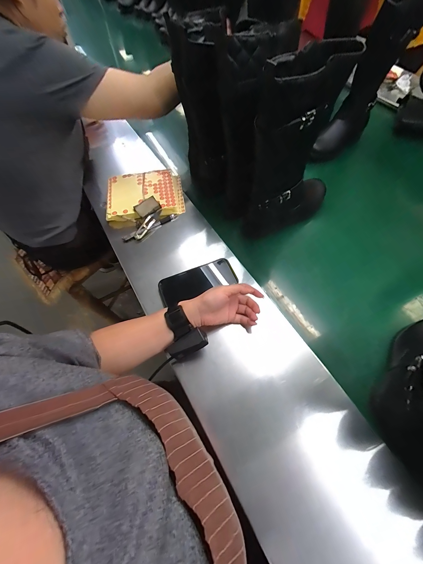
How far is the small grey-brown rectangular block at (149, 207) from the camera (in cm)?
60.3
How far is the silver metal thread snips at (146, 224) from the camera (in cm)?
59.2
